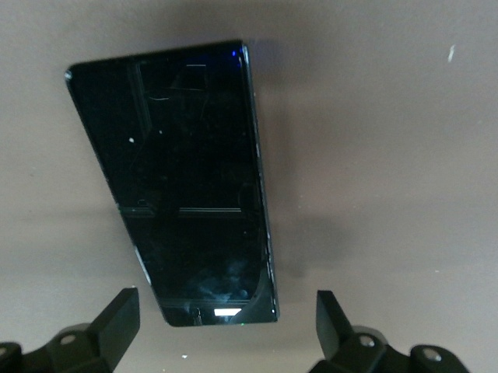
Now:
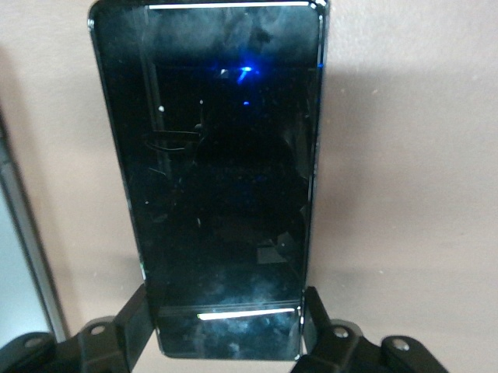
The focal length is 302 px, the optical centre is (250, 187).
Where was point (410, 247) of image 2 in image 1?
[9, 226]
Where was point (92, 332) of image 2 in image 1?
on the gripper
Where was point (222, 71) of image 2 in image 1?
moved
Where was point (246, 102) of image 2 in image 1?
moved
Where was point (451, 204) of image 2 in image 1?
[12, 191]
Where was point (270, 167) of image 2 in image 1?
moved
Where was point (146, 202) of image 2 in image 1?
moved
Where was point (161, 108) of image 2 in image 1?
moved
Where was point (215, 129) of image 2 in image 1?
moved
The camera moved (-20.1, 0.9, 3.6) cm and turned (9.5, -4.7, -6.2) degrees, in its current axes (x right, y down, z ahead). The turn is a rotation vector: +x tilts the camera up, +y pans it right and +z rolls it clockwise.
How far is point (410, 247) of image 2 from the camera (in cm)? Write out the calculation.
Same point in image 1: (9, 226)
Lens distortion: small
Corrected for the turn = (9, 226) rotated by (-9.5, 4.7, 6.2) degrees = (36, 250)
Shift in x = 36 - 410 = -374 px
Pixels from centre = 36 - 250 = -214 px
Depth = (focal length · move right - pixels from centre · move ahead) / shift = (302 · (-20.1) - (-214) · 3.6) / (-374) = (-6070.2 - (-770.4)) / (-374) = -5299.8 / (-374) = 14.2 cm
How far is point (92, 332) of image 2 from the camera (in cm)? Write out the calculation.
Same point in image 1: it moves with the camera, so can't triangulate
Depth ≈ 10.9 cm
